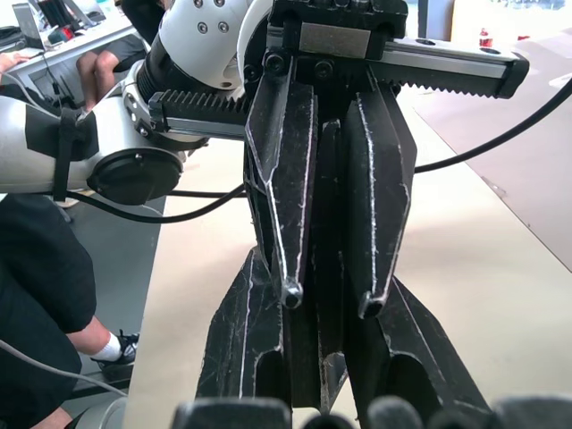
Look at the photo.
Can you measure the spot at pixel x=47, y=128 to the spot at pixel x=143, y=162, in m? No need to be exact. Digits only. 0.07
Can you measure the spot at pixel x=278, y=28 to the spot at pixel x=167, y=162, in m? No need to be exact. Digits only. 0.18
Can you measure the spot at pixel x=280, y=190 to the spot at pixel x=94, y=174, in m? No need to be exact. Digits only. 0.22
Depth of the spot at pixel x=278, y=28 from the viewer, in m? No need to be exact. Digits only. 0.09
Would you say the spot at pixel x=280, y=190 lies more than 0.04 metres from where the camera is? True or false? True
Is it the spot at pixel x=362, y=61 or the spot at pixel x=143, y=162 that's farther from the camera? spot at pixel x=143, y=162
